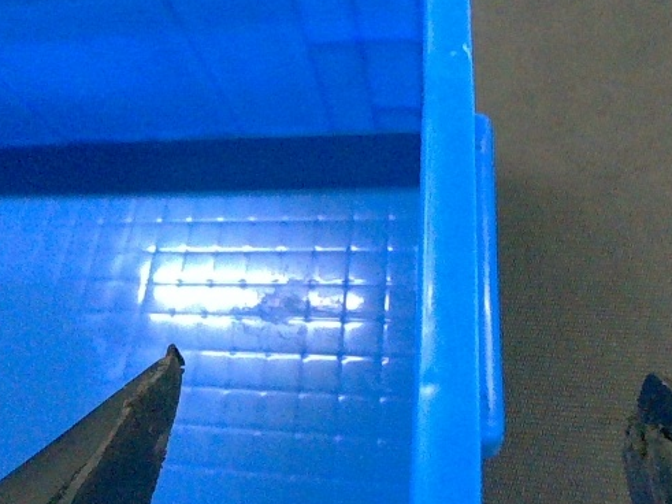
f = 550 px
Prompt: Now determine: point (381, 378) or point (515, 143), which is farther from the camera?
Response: Point (515, 143)

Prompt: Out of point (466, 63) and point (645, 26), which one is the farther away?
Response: Point (645, 26)

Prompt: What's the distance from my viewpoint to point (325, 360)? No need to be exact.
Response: 30 cm

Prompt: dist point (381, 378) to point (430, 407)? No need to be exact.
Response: 17 cm

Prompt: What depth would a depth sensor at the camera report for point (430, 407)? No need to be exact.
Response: 12 cm

